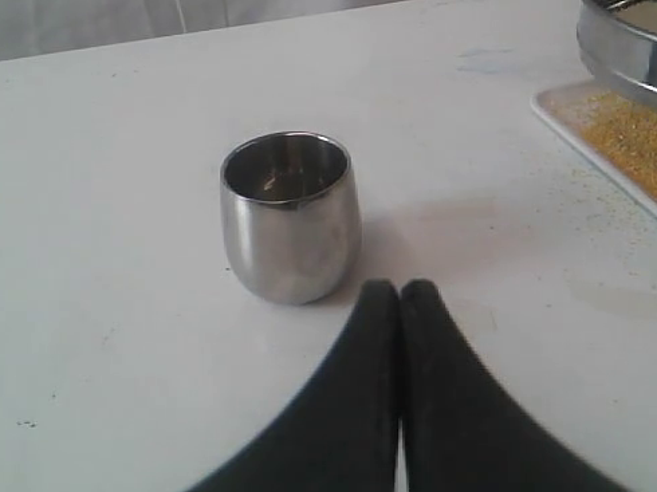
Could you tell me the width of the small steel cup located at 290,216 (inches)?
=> 2.7
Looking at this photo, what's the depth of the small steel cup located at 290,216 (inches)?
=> 12.3
